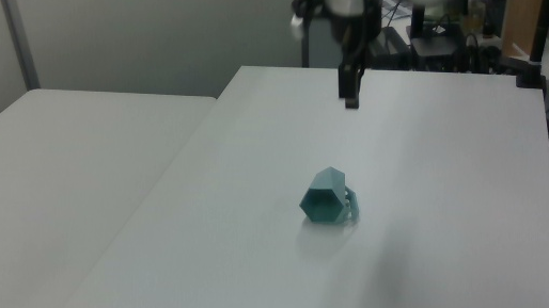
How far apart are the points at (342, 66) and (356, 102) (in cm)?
9.2
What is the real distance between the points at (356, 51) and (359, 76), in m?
0.043
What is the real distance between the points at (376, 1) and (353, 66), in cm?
9.7
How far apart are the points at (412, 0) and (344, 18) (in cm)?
15.3
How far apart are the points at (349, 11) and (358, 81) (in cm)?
12.6
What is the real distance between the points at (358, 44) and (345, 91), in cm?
7.3
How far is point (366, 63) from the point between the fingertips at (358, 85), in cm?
4.5
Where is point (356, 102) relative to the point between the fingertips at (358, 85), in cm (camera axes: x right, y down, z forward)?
-1.1, 3.6, -3.5
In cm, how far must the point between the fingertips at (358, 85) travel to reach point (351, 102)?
5.9
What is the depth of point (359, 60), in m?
0.995
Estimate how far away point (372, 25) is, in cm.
94.6
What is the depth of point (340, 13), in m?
0.925
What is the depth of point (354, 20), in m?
0.935
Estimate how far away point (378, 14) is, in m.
0.944
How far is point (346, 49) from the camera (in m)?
0.979
